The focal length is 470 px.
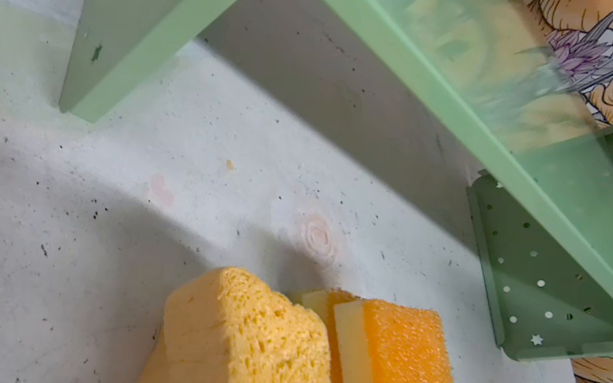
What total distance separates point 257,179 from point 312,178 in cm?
6.3

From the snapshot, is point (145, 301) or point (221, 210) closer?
point (145, 301)

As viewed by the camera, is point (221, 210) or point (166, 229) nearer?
point (166, 229)

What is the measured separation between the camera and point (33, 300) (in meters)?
0.157

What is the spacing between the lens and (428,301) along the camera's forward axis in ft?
1.470

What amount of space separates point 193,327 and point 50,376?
0.058 metres

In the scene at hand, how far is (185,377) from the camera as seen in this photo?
0.155 m

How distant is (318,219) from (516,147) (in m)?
0.133

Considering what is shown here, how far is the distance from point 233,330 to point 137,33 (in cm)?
10.1

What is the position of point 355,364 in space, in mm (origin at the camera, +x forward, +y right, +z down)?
(226, 20, 73)

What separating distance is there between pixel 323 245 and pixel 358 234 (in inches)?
2.00

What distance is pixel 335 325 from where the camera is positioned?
0.803 feet

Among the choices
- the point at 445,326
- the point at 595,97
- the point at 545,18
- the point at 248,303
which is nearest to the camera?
the point at 248,303

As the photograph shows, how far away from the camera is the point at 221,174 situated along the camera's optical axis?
0.888ft

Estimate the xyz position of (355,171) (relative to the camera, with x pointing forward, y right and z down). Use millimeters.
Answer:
(411, 34, -15)

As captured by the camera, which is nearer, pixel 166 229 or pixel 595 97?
pixel 166 229

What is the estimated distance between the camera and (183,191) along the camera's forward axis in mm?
241

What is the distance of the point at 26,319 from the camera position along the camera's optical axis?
152 millimetres

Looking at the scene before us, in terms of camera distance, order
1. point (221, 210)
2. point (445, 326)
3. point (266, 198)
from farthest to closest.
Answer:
point (445, 326)
point (266, 198)
point (221, 210)

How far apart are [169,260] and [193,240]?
2.1cm

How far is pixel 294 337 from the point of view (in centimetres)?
17.7

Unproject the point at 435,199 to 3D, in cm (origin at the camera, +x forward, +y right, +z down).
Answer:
(53.9, 12.1, 0.9)

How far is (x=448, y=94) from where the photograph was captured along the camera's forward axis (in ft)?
0.617
